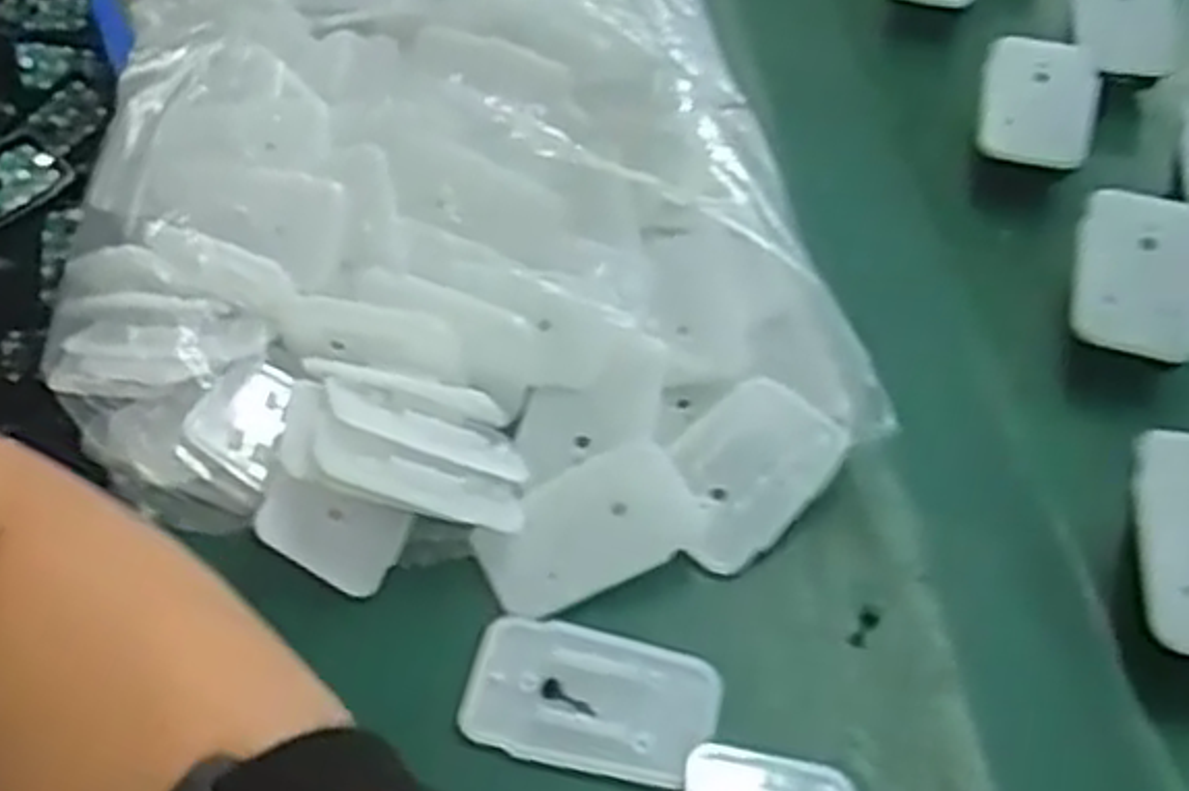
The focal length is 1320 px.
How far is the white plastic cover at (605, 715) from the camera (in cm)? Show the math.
Edge pixels: (470, 672), (714, 735)
True span ≈ 7.2 cm
Span in the image = √((714 − 470)² + (735 − 672)²) = 252 px
Distance from the camera = focal length × true span ÷ span in the image = 1320 × 7.2 ÷ 252 = 37.7 cm
